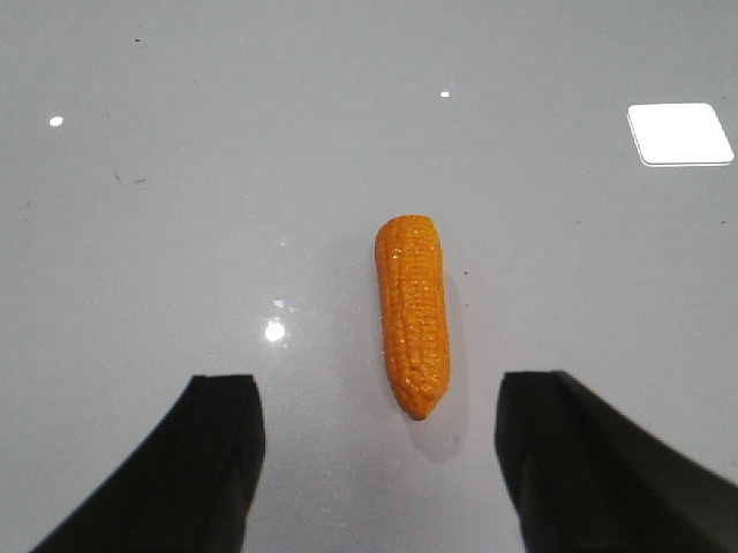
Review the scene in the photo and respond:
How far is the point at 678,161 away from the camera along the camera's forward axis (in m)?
0.443

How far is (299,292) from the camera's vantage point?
1.297 feet

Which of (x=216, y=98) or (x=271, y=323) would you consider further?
(x=216, y=98)

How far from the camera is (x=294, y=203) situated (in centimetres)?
44.6

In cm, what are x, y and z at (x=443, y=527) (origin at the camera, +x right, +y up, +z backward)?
(4.1, -13.8, -29.9)

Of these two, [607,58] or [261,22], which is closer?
[607,58]

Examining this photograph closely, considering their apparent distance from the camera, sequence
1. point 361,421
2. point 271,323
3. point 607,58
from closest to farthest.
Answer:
point 361,421 → point 271,323 → point 607,58

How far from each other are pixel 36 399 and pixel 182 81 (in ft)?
1.077

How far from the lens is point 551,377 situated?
107mm

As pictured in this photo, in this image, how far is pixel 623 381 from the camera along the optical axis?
1.113 feet

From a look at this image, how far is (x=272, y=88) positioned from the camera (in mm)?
538

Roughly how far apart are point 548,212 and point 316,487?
0.829 feet

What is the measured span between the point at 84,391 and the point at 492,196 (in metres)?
0.313

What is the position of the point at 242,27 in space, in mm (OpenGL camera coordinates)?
(-130, 251, -606)

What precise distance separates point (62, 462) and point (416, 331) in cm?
22.0

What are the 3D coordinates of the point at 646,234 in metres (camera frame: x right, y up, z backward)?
(0.198, 0.020, -0.403)

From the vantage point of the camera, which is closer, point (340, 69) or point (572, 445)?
point (572, 445)

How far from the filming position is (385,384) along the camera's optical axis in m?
0.349

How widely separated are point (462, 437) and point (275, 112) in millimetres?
333

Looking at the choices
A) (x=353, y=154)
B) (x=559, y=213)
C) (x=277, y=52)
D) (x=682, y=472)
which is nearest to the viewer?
(x=682, y=472)

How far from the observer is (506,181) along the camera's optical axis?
1.456 ft

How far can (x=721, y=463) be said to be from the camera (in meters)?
0.307

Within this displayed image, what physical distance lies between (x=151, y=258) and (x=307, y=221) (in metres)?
0.118
